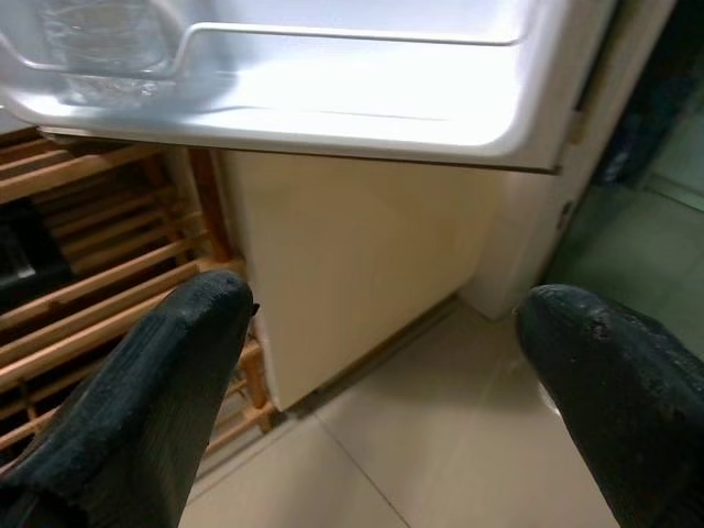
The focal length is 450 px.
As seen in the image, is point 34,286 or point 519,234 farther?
point 519,234

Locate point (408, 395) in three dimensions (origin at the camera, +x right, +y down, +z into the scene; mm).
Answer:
(112, 264, 871)

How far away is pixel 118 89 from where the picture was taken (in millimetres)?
284

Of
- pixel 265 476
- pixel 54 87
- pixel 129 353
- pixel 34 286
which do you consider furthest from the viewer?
pixel 265 476

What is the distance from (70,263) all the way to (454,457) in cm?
68.3

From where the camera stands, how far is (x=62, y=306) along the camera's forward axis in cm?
46.7

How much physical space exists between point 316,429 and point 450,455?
0.812 ft

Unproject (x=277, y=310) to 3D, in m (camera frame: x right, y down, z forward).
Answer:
(-0.100, 0.070, 0.615)

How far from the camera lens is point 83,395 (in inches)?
2.36

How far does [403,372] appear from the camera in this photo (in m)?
0.902

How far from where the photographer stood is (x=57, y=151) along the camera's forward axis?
1.123 feet

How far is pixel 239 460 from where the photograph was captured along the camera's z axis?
0.788m

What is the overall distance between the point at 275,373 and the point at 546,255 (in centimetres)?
63.8

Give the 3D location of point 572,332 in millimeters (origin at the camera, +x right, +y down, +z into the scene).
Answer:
(41, 13, 82)

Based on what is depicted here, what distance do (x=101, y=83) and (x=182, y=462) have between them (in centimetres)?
28.6

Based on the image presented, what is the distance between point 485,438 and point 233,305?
844 mm

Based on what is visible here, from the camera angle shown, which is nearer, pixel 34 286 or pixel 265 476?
pixel 34 286

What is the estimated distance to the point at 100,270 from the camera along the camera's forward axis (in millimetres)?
497

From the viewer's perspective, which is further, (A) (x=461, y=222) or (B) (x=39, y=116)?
(A) (x=461, y=222)

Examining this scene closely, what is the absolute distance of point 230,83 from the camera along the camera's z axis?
278 millimetres

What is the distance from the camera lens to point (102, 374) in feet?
0.206

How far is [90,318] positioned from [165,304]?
46.3 centimetres

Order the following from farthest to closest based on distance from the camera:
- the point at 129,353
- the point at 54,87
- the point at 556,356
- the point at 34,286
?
the point at 34,286 → the point at 54,87 → the point at 556,356 → the point at 129,353
